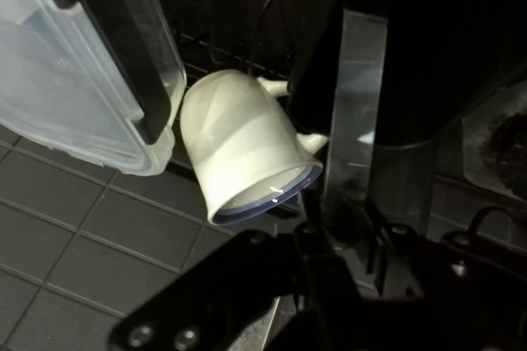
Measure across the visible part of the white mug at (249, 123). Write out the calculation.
Actual span ≈ 11.4 cm
Endpoints: (232, 69), (276, 206)
Apparent span = √((276 − 232)² + (206 − 69)²) = 144 px
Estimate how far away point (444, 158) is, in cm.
36.2
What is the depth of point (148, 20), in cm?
17.2
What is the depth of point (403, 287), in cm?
10.4
